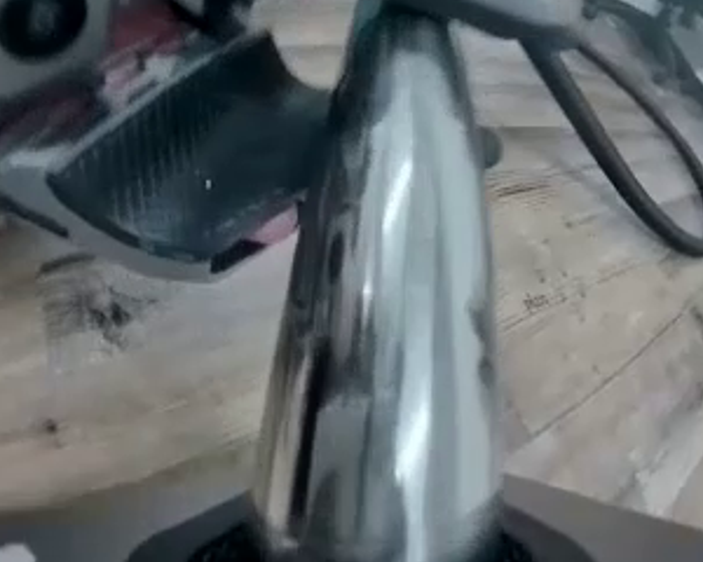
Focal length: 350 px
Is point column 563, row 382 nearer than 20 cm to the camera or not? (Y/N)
N

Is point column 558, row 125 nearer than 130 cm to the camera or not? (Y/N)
Y

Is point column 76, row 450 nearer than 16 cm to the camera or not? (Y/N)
N

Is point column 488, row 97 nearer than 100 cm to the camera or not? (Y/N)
Y

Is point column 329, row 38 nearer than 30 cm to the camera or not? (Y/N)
N

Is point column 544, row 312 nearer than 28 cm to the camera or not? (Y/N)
N

